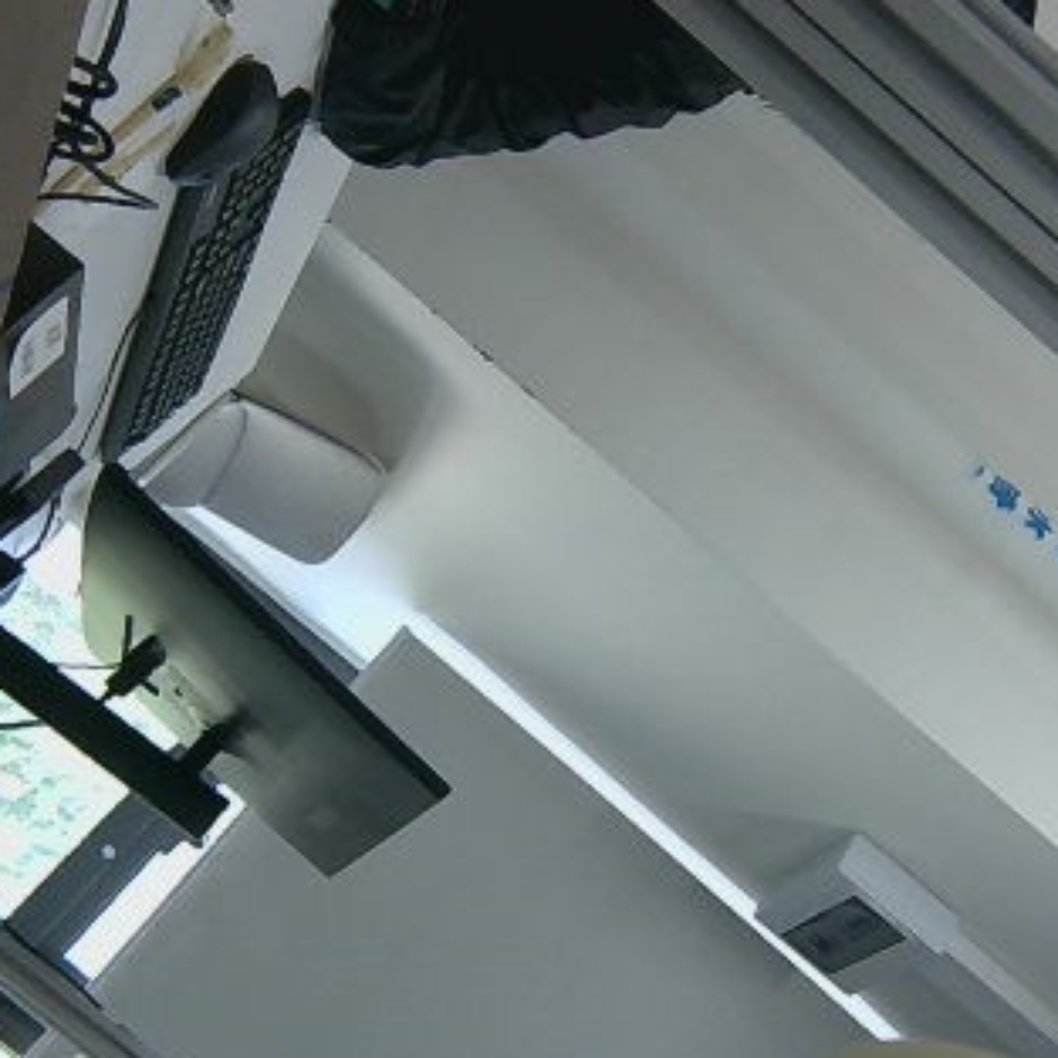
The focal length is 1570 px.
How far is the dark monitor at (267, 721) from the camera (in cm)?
115.7
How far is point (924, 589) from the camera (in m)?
2.578
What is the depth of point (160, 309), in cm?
132.4
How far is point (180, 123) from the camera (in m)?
1.107
